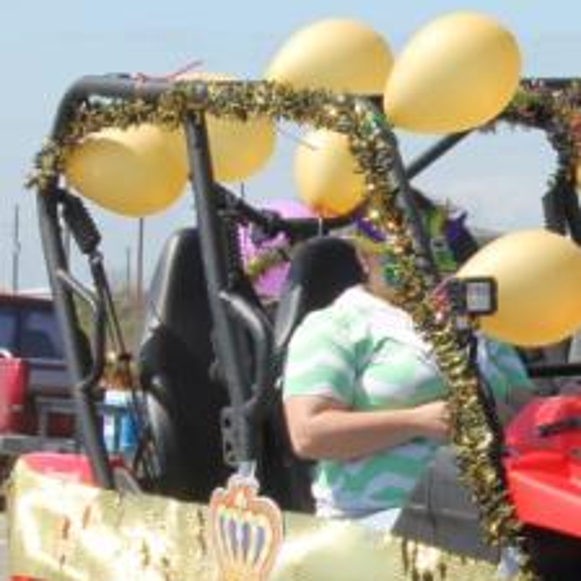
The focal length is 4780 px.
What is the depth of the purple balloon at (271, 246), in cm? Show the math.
Edges: (301, 203), (259, 298)
Real span ≈ 30.0 cm
Apparent span = √((301 - 259)² + (298 - 203)²) = 104 px
Distance = focal length × real span / apparent span = 4780 × 30.0 / 104 = 1378.8 cm
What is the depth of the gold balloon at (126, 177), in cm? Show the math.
Edges: (64, 170), (188, 170)
Real span ≈ 29.5 cm
Apparent span = 188 - 64 = 124 px
Distance = focal length × real span / apparent span = 4780 × 29.5 / 124 = 1137.2 cm
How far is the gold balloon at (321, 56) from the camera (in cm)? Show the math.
Edges: (272, 56), (391, 68)
Real span ≈ 27.0 cm
Apparent span = √((391 - 272)² + (68 - 56)²) = 120 px
Distance = focal length × real span / apparent span = 4780 × 27.0 / 120 = 1075.5 cm
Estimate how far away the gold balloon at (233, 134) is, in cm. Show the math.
Edges: (209, 73), (245, 182)
Real span ≈ 28.0 cm
Apparent span = √((245 - 209)² + (182 - 73)²) = 115 px
Distance = focal length × real span / apparent span = 4780 × 28.0 / 115 = 1163.8 cm
